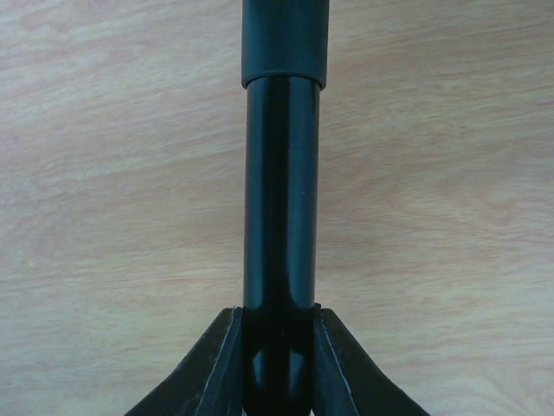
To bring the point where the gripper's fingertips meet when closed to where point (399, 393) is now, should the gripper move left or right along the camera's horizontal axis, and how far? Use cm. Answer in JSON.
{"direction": "right", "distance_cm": 1.9}

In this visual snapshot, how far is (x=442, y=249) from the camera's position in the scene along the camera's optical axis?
0.193 meters

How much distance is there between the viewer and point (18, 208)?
0.828 ft

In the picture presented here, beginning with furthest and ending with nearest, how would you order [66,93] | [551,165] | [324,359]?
[66,93], [551,165], [324,359]

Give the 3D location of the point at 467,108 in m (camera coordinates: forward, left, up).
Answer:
(0.198, -0.113, 0.057)

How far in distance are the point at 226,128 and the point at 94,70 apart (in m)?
0.116

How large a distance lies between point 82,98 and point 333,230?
207mm

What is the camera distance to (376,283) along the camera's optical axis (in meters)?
0.198

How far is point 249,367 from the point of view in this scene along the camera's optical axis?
0.081 metres

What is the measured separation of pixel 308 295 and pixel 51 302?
9.17 inches

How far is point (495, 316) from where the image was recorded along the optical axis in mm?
184

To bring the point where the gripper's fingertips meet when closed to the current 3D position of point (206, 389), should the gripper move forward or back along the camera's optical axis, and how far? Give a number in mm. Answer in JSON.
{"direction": "back", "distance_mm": 41}

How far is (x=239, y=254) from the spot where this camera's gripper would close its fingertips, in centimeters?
12.3

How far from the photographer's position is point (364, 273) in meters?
0.200

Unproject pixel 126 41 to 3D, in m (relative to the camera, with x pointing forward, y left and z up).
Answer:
(0.248, 0.109, 0.121)

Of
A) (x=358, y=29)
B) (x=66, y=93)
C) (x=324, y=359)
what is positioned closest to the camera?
(x=324, y=359)

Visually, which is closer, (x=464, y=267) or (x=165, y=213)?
(x=464, y=267)

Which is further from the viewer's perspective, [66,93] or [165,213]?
[66,93]

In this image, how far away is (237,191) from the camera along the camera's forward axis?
22.0 centimetres

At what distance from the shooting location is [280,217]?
0.083 metres

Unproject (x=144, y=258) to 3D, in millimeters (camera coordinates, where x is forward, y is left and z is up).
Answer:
(228, 87, -36)

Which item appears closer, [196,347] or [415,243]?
[196,347]

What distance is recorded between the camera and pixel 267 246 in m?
0.082

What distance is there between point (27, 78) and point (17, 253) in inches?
5.33

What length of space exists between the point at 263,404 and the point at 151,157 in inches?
7.59

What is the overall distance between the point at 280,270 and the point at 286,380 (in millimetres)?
26

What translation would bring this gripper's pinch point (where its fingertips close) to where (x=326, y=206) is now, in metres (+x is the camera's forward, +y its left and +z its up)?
(0.113, -0.031, 0.033)
